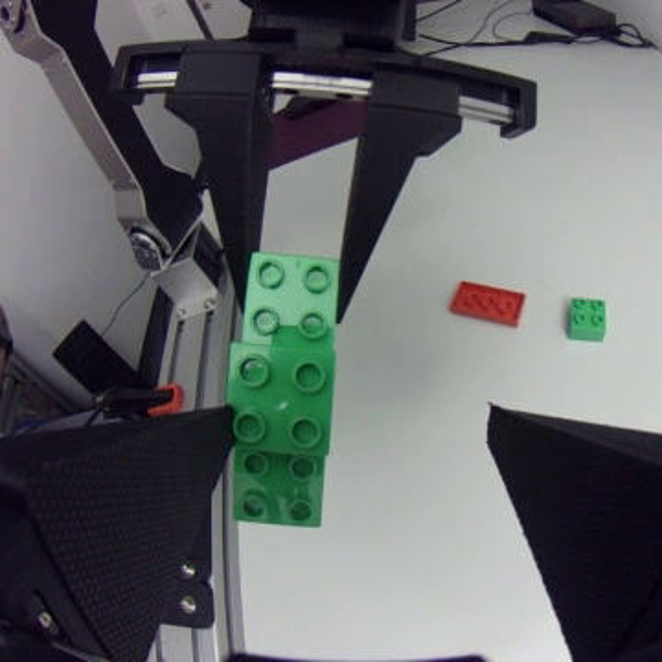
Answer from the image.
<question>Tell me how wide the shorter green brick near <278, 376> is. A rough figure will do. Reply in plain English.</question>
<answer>Around 3 centimeters, I'd say.</answer>
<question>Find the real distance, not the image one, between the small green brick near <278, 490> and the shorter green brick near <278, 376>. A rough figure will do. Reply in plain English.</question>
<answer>Around 4 centimeters, point to point.</answer>
